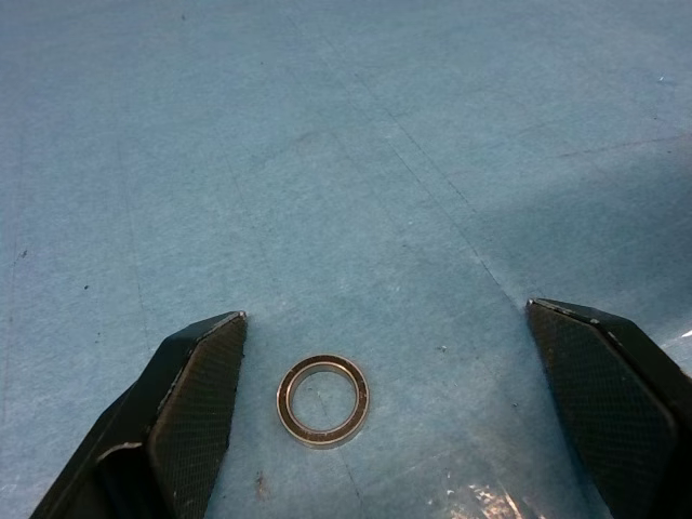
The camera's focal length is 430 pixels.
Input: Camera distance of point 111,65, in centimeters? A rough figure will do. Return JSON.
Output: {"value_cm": 20}
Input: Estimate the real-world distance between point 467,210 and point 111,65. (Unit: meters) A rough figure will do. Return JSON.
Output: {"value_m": 0.19}
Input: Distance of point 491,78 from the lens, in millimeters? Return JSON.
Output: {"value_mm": 176}
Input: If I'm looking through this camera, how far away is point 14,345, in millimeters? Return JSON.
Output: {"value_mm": 111}
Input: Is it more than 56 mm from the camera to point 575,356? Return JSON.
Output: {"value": true}
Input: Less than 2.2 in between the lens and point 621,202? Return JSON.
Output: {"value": false}
